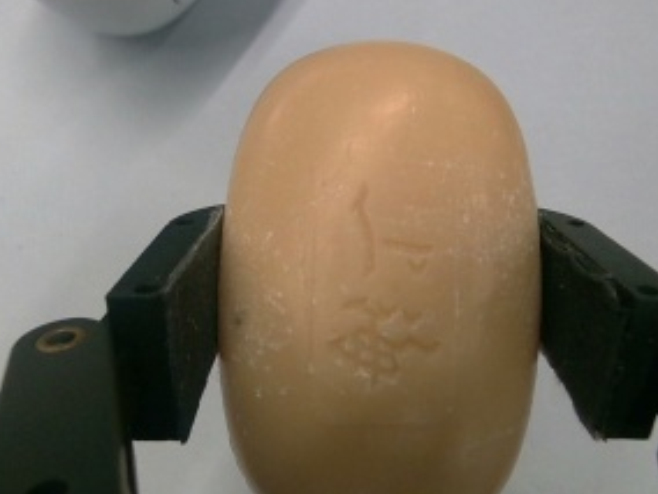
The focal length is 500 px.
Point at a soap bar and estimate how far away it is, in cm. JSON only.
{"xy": [381, 260], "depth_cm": 7.5}
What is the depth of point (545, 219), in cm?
9.8
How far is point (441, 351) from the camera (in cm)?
7.6
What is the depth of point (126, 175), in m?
0.203
